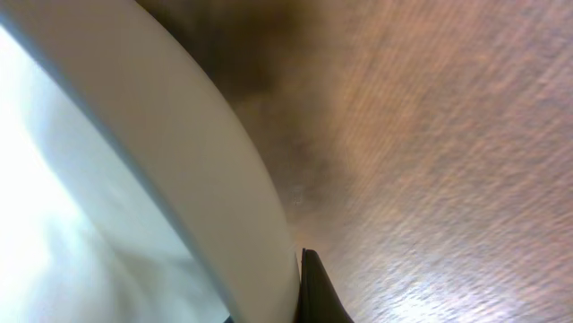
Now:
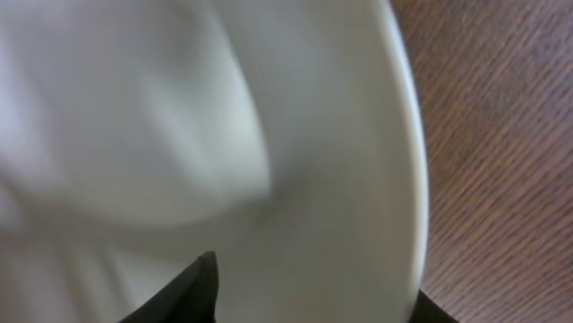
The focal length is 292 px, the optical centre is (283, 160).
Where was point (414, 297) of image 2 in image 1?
on the gripper
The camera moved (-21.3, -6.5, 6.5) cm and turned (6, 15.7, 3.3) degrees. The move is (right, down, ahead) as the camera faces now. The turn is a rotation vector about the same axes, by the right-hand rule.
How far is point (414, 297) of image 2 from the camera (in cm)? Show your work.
In image 1: it moves with the camera, so can't triangulate
Depth ≈ 6.2 cm
